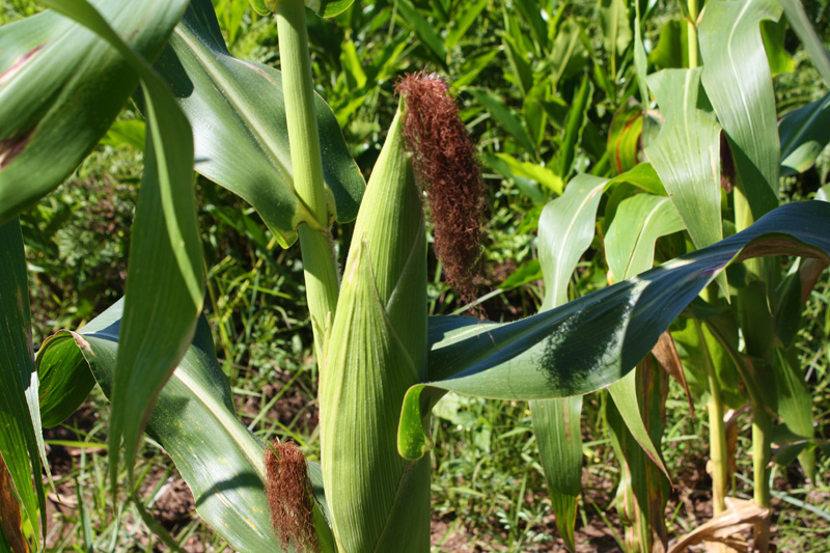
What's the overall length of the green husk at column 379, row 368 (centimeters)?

26.0 centimeters, roughly.

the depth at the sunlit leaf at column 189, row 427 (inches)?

Maybe 24.2 inches.

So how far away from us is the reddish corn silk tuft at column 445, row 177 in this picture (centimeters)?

The camera is 45.6 centimeters from the reddish corn silk tuft at column 445, row 177.

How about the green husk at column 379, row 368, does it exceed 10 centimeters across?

no

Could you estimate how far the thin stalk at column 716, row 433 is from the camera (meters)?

Approximately 0.857 meters.

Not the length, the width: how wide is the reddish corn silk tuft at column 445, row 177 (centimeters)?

3.3 centimeters or so.

